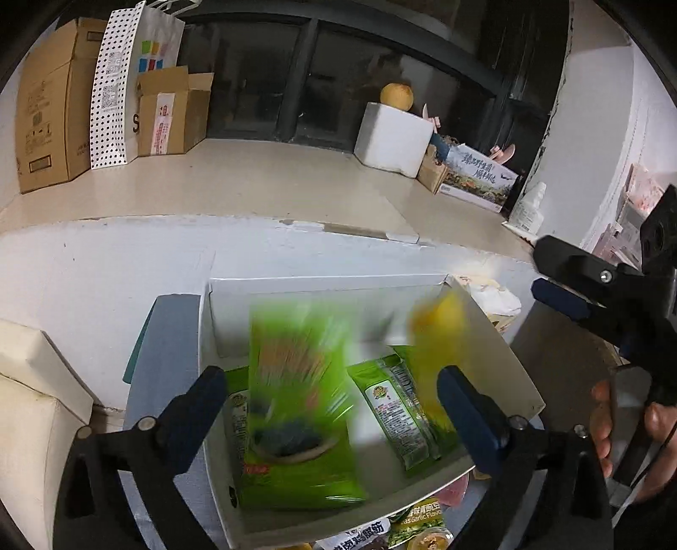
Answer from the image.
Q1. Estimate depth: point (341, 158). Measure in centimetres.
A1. The depth is 64.3 centimetres.

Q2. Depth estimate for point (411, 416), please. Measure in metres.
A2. It's roughly 0.260 metres from the lens.

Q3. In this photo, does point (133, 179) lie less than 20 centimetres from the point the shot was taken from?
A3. no

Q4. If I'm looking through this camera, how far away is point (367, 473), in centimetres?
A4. I'd say 21.3 centimetres.

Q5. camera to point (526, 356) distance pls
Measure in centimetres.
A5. Maybe 75.5 centimetres.

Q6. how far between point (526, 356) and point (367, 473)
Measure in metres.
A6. Close to 0.873 metres.

